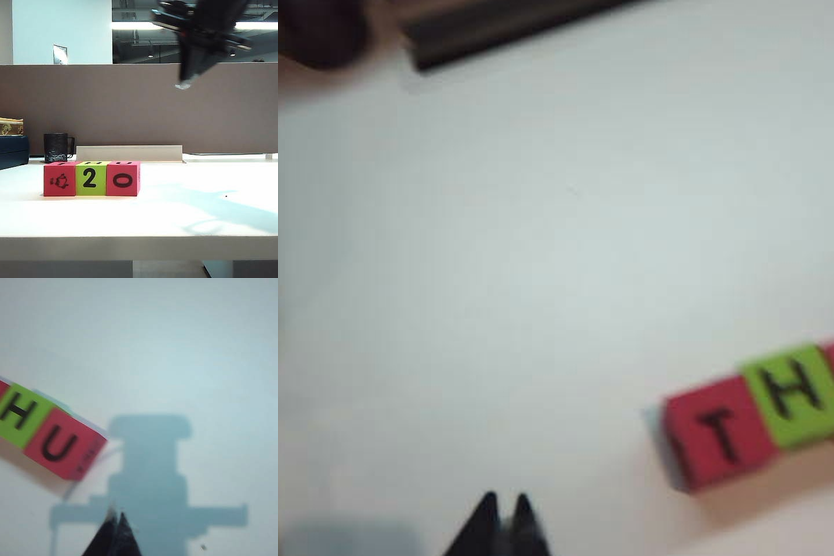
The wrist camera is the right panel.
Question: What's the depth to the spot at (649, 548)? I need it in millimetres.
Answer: 398

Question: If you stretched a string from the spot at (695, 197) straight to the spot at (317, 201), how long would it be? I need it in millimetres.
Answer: 308

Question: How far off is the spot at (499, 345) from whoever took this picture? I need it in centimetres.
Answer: 46.2

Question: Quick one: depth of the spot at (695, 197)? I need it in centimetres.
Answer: 49.9

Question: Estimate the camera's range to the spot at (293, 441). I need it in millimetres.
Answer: 447

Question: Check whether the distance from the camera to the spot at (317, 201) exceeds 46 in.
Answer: no

